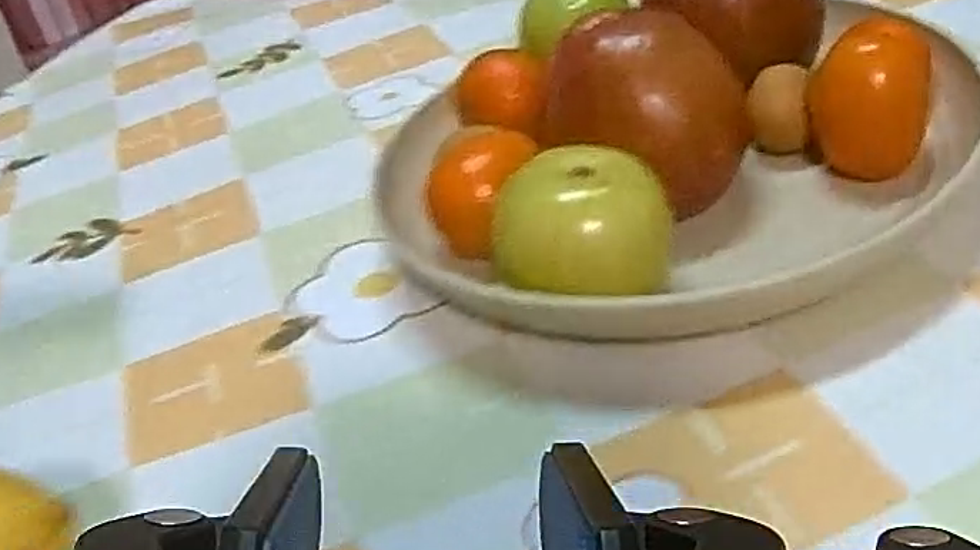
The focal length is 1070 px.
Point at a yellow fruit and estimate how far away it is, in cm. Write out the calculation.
Pixel: (779, 94)
Opposite edges: (778, 64), (778, 153)
Span in pixels = 153 - 64 = 89 px
Actual span ≈ 2.8 cm
Depth = focal length · actual span / span in pixels = 1070 · 2.8 / 89 = 33.7 cm
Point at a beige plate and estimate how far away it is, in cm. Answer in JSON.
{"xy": [788, 235], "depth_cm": 29.0}
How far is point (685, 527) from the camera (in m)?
0.103
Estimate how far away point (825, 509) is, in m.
0.208
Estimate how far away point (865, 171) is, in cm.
29.4
